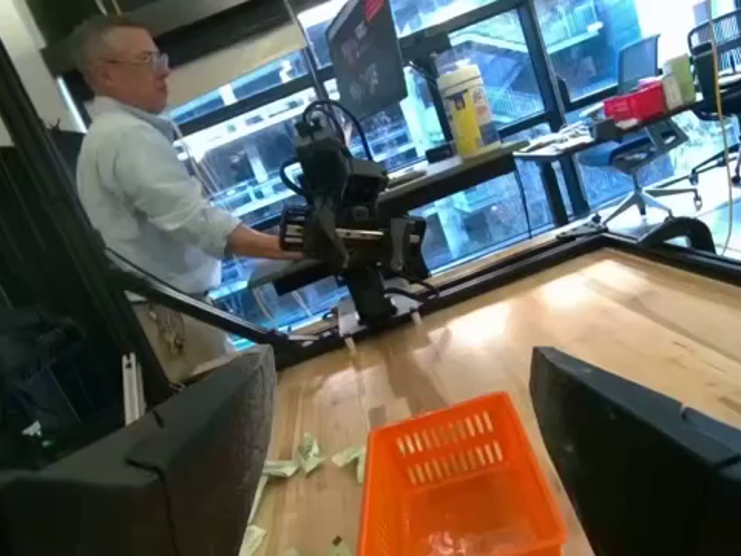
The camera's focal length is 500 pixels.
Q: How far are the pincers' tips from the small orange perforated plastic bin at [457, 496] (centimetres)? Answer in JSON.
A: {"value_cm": 30.0}
